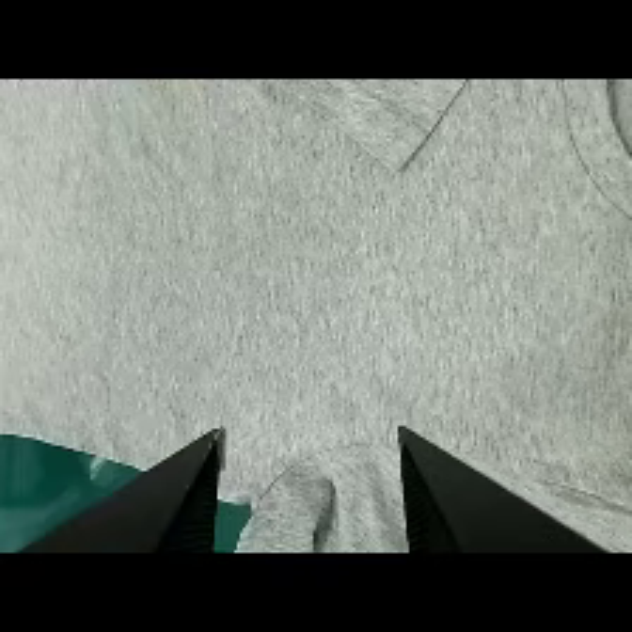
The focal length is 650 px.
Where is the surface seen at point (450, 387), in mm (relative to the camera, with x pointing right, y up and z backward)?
(91, -19, -334)

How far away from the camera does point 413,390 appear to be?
1.122 ft

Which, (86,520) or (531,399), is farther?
(531,399)

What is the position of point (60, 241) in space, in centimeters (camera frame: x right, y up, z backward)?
(-14.1, 7.2, -42.6)

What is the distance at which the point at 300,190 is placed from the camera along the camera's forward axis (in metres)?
0.354

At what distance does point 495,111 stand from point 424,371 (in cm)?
13.1

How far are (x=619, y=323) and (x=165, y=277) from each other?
24.7 centimetres

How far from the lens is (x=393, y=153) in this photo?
331 mm

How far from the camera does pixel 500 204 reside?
31.2 cm

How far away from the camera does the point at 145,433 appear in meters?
0.417

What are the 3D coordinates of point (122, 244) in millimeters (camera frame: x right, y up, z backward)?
(-95, 67, -404)

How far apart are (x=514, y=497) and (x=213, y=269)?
0.929 feet

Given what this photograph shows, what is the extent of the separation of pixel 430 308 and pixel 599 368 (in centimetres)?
8.3

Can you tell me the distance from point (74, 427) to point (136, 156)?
184 mm

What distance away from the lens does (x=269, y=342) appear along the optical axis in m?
0.374

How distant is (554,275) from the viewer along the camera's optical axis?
1.004ft

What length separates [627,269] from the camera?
0.293 m

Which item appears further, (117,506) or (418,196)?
(418,196)

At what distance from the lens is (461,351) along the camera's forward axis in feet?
1.079

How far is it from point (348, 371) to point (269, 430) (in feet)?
0.202

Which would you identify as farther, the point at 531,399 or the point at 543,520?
the point at 531,399
